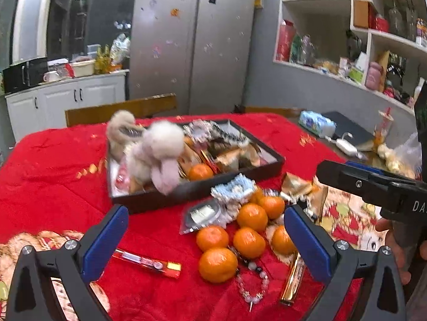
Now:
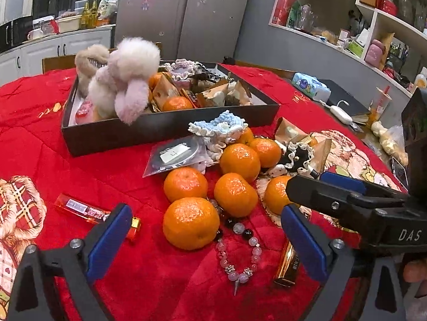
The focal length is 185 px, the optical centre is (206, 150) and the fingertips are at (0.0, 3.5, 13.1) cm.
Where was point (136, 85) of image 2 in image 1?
[169, 163]
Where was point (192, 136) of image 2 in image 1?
[214, 199]
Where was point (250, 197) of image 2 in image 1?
[259, 244]
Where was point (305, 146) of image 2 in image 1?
[304, 198]
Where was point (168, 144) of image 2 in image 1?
[195, 205]
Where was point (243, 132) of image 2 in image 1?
[254, 192]
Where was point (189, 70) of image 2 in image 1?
[206, 132]
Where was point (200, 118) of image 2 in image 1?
[219, 181]
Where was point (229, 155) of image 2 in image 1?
[243, 213]
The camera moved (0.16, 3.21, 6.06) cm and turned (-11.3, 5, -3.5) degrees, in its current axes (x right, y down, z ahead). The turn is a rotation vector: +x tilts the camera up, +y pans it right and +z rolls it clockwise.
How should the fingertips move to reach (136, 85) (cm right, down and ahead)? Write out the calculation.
Same point in image 1: (169, 163)
Lens distortion: too large to triangulate
Depth by eye ≈ 16.4 cm
Right of the camera ≈ -6.8 cm
Down from the camera ≈ -6.4 cm
Offset = (right, down, depth) - fingertips = (-6.8, -6.4, 16.4) - (0.0, 3.5, 13.1) = (-6.8, -9.9, 3.3) cm
Between the fingers? no
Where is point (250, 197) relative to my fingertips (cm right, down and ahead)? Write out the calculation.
Same point in image 1: (259, 244)
Lens distortion: too large to triangulate
Depth by eye ≈ 14.7 cm
Right of the camera ≈ 3.7 cm
Down from the camera ≈ 3.9 cm
Offset = (right, down, depth) - fingertips = (3.7, 3.9, 14.7) - (0.0, 3.5, 13.1) = (3.7, 0.4, 1.6) cm
Between the fingers? maybe
